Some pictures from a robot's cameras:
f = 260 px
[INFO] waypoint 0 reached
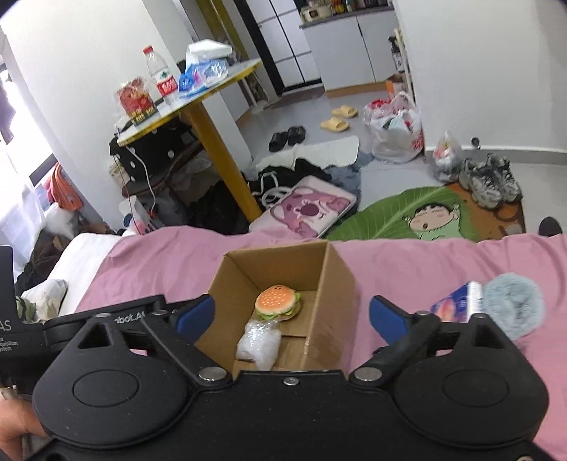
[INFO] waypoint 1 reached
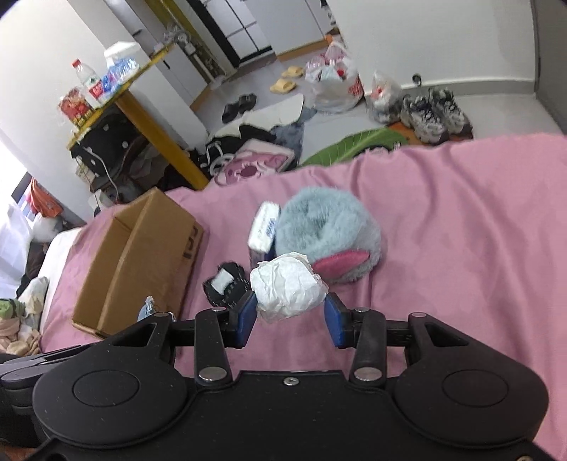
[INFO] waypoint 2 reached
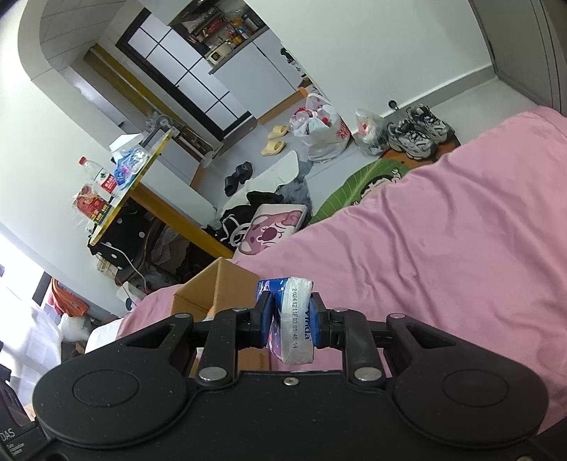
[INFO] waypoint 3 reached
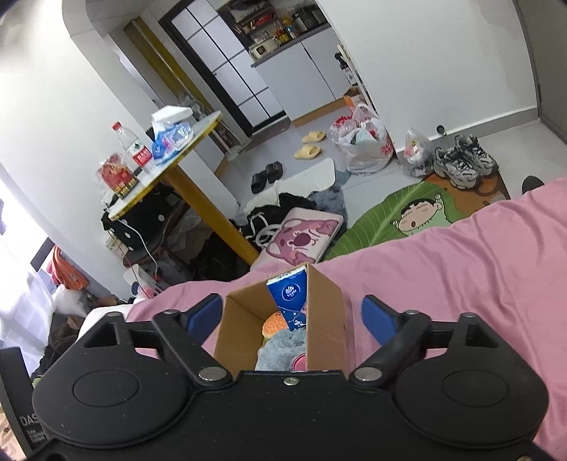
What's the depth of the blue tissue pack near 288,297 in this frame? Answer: 0.313m
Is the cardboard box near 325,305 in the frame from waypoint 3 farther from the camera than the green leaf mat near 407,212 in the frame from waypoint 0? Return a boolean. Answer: false
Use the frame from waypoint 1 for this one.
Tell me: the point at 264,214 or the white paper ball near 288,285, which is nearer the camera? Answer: the white paper ball near 288,285
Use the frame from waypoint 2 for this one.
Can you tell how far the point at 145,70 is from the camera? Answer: 2.237m
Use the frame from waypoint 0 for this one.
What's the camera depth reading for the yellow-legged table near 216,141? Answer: 0.882m
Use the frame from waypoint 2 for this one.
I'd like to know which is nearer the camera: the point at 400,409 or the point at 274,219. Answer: the point at 400,409
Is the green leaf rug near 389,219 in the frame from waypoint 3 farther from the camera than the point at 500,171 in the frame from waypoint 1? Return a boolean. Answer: true
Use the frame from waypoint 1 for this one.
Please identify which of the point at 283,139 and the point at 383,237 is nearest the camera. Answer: the point at 383,237
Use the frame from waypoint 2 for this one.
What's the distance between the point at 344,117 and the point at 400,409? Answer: 1.313m
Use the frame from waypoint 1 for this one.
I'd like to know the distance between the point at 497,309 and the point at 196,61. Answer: 3.080m
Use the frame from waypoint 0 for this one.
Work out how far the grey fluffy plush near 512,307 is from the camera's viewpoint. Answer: 0.185m
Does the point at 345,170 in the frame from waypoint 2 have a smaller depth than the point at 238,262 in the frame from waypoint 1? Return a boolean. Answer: false
